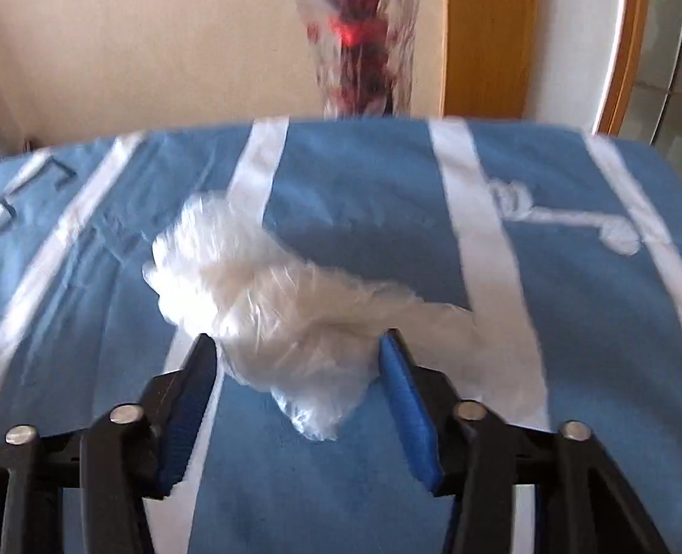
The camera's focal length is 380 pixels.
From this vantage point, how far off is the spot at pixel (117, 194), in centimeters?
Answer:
23.0 centimeters
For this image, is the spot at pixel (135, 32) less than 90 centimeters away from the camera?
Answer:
yes
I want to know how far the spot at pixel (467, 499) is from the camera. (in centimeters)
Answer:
5.6 centimeters
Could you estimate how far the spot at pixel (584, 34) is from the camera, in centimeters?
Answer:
47.5 centimeters
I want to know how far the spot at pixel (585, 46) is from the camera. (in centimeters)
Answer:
49.3 centimeters
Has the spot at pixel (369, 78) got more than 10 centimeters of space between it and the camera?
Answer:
yes
